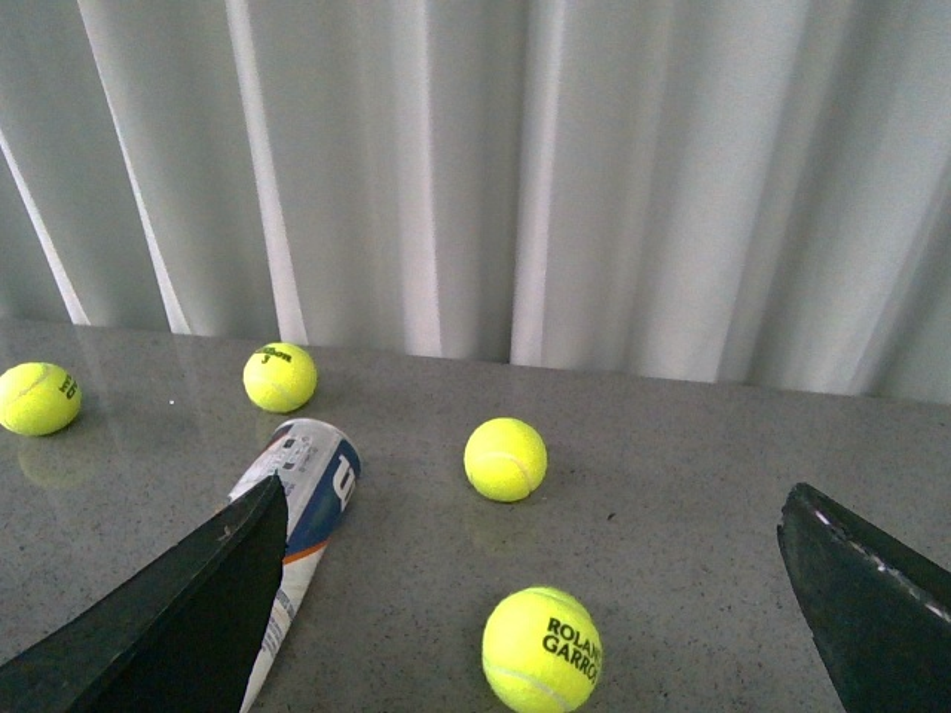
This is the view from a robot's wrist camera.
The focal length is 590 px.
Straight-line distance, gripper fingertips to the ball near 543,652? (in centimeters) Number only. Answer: 23.9
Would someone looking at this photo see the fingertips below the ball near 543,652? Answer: no
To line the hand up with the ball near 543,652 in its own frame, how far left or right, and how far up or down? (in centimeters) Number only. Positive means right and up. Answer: [2.6, -21.0]
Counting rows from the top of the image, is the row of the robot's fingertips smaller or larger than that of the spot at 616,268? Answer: larger
